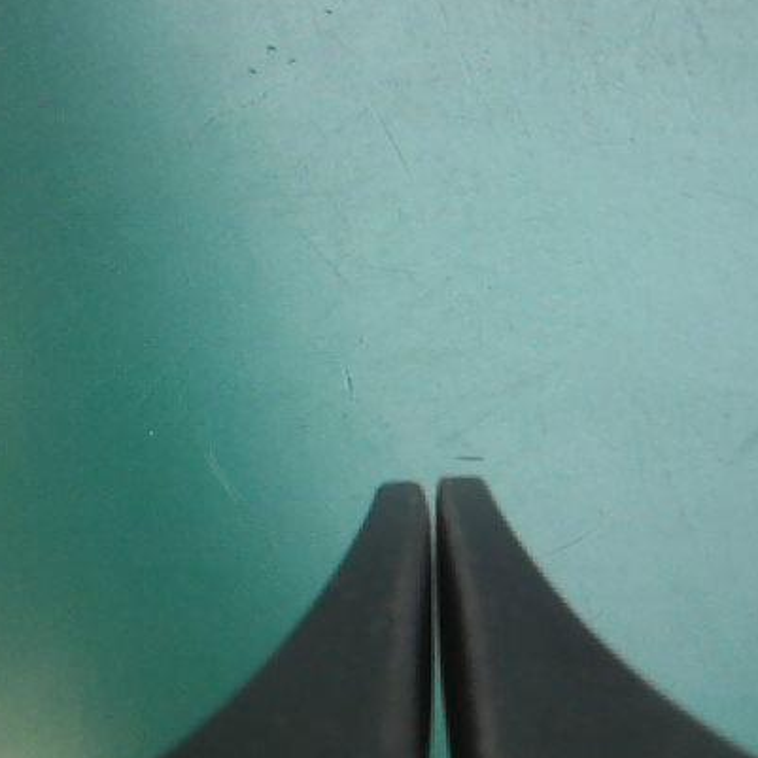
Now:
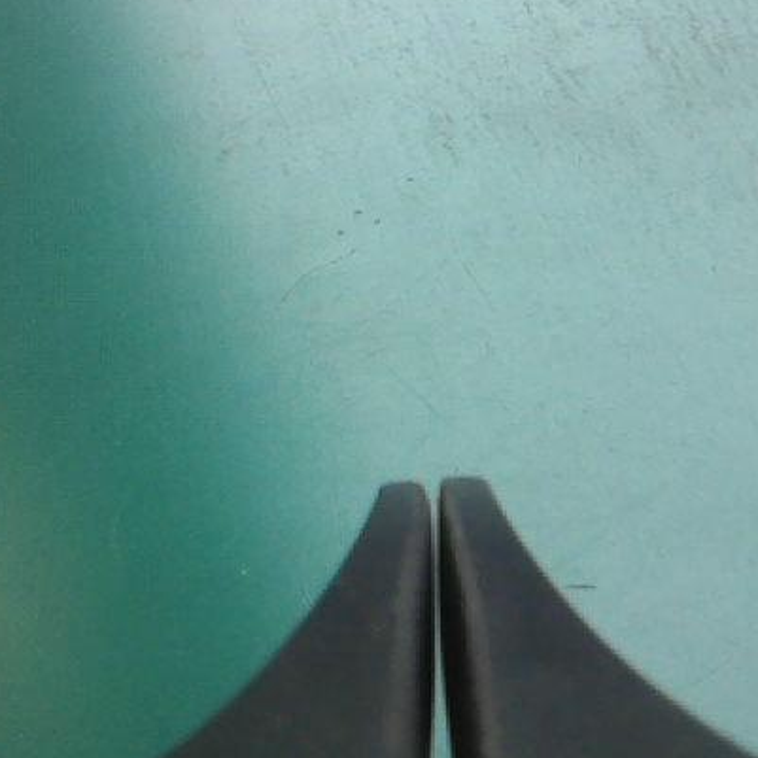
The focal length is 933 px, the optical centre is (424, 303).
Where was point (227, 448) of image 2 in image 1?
[133, 307]
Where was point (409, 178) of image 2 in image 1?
[328, 10]
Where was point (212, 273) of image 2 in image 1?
[114, 109]
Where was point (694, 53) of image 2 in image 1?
out of view
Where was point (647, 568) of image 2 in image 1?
[532, 443]
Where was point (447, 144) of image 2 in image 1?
out of view
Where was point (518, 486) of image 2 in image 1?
[420, 360]
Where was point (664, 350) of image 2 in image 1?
[573, 227]
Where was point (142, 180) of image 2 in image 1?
out of view
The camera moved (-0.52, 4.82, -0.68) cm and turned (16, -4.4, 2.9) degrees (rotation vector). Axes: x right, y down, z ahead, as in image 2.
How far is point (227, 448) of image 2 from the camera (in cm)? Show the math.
Same point in image 1: (133, 307)
Lens distortion: small
Corrected for the turn = (133, 307) rotated by (-16, 4.4, -2.9) degrees = (207, 586)
Shift in y = 586 - 448 = 138 px
Pixels from centre = 586 - 303 = 283 px
Depth = (focal length × move down - pixels from centre × move ahead) / shift = (933 × 4.82 - 283 × (-0.68)) / 138 = (4497.06 - (-192.44)) / 138 = 4689.5 / 138 = 34.0 cm
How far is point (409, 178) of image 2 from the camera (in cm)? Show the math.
Same point in image 1: (328, 10)
Lens distortion: small
Corrected for the turn = (328, 10) rotated by (-16, 4.4, -2.9) degrees = (396, 284)
Shift in y = 284 - 178 = 106 px
Pixels from centre = 284 - 303 = -19 px
Depth = (focal length × move down - pixels from centre × move ahead) / shift = (933 × 4.82 - (-19) × (-0.68)) / 106 = (4497.06 - 12.92) / 106 = 4484.14 / 106 = 42.3 cm
